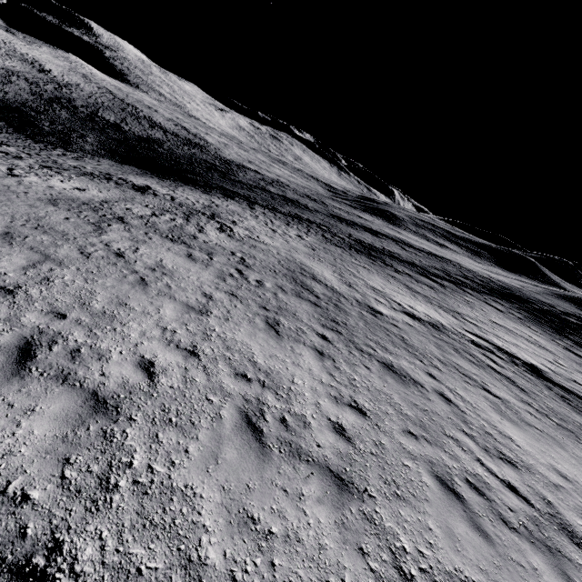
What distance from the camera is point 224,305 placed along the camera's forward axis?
31.3 feet

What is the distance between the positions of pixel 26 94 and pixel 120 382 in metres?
88.8

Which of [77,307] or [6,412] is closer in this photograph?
[6,412]

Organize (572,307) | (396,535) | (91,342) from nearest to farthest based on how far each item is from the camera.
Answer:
(396,535) < (91,342) < (572,307)

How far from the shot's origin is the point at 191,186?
41656 mm

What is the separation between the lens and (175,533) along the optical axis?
3.45 meters

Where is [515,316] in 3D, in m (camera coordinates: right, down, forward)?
(21.41, 2.39, 27.80)

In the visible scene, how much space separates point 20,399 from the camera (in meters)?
4.24

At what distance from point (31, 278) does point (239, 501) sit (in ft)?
23.4

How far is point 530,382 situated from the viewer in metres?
14.3

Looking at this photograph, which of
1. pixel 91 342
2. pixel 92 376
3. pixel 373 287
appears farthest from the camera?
pixel 373 287

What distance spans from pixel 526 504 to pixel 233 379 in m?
6.75

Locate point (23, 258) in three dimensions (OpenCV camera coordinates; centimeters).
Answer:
(-718, -87, 780)

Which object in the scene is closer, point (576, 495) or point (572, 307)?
point (576, 495)

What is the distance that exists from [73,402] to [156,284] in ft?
17.0

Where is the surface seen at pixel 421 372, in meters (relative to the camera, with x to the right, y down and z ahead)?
(4.61, 2.87, 10.27)

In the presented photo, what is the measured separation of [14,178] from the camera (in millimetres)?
15125

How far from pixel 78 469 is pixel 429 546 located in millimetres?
5167

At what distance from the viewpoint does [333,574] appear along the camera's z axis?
12.0 feet

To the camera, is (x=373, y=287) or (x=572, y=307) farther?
(x=572, y=307)

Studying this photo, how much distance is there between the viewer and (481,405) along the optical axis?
9.71 meters

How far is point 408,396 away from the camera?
8.38 m

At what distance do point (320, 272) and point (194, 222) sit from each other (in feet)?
30.5
